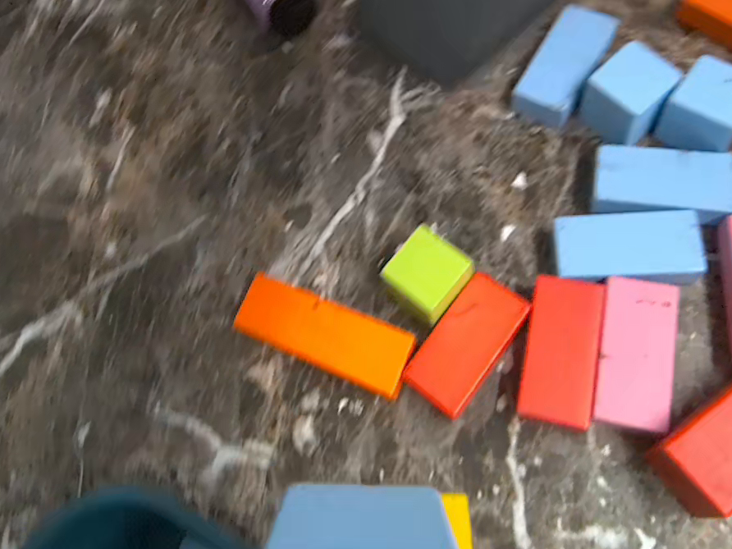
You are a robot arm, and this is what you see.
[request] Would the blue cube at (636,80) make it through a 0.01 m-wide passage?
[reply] No
